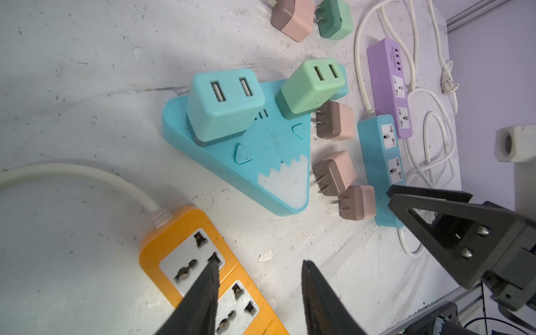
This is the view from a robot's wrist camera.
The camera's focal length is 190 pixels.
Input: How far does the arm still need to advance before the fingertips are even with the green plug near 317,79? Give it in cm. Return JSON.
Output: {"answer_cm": 9}
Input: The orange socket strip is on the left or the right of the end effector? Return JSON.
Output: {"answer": "left"}
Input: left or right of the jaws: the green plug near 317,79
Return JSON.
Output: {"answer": "right"}
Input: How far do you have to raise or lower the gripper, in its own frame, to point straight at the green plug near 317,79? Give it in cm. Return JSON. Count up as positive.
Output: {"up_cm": 8}
